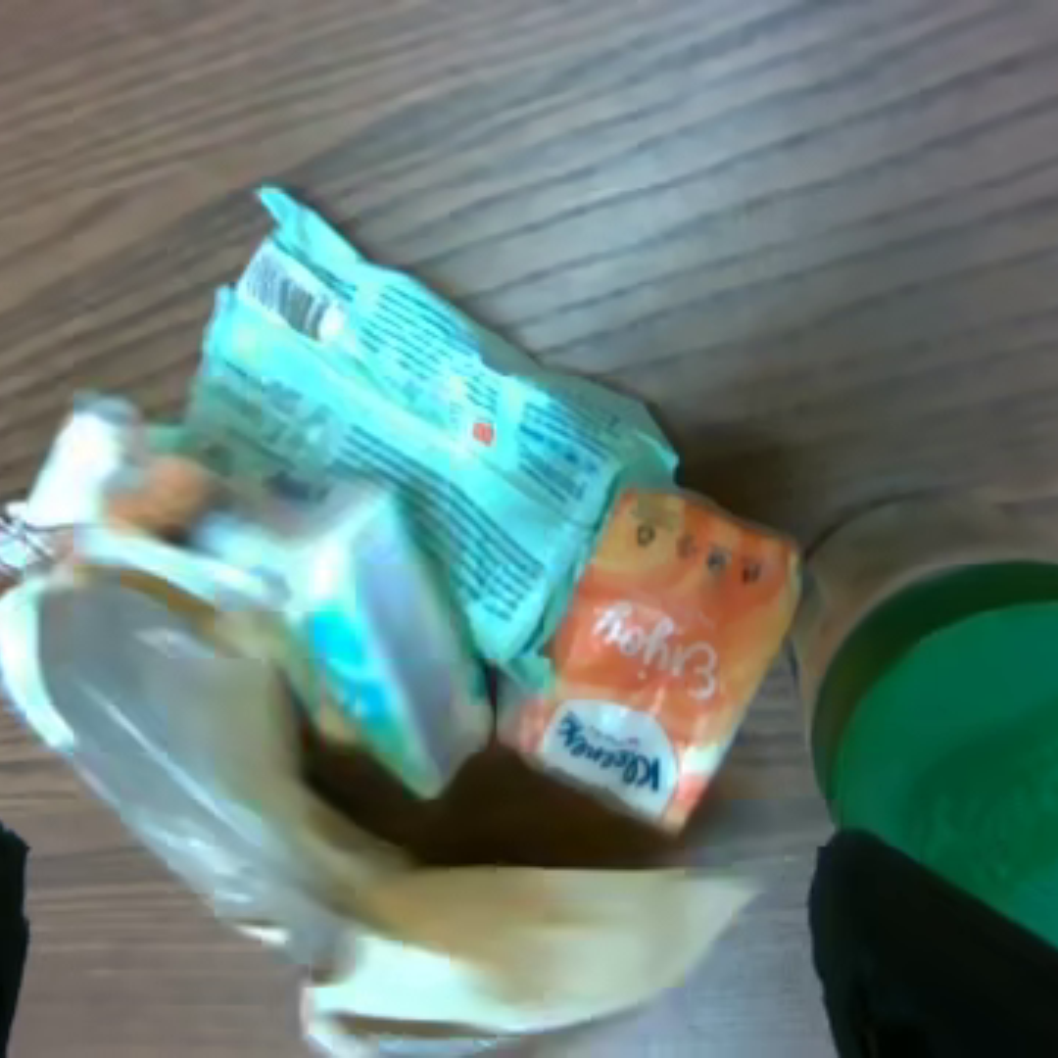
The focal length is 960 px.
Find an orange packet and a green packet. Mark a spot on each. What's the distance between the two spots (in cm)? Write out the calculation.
Orange packet: pixel (674, 621), depth ≈ 21.6 cm
Green packet: pixel (362, 386), depth ≈ 22.8 cm
Difference across the image ≈ 9.0 cm
Depth difference = 22.8 - 21.6 = 1.2 cm
Straight-line distance = sqrt(difference across the image^2 + depth difference^2) = sqrt(9.0^2 + 1.2^2) = 9.1 cm
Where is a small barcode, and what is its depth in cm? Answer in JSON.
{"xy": [277, 283], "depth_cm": 22.9}
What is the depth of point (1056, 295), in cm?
20.7
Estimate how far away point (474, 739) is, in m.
0.246
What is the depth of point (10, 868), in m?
0.094
